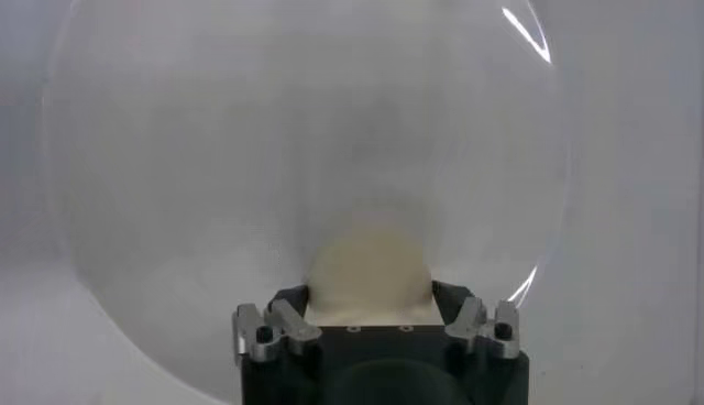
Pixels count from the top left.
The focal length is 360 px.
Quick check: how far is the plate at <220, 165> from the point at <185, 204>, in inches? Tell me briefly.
The real-world distance between the plate at <220, 165> and the point at <185, 204> is approximately 1.1in.
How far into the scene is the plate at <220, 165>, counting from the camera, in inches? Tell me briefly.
In camera coordinates, the plate at <220, 165> has a depth of 8.2in.
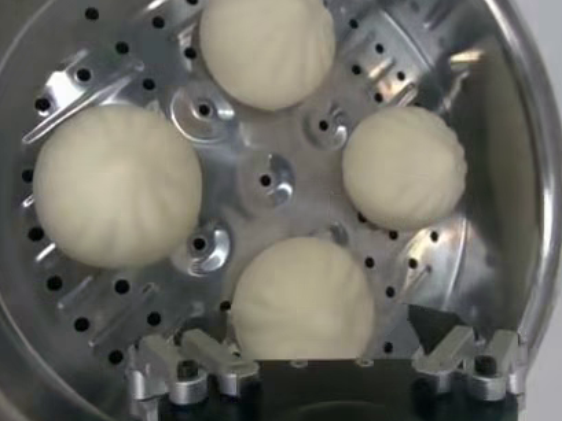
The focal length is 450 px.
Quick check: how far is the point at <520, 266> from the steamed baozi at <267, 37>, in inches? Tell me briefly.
The real-world distance between the point at <520, 266> and the steamed baozi at <267, 37> is approximately 7.1in.
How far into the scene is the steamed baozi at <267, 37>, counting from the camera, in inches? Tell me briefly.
In camera coordinates, the steamed baozi at <267, 37> has a depth of 8.8in.
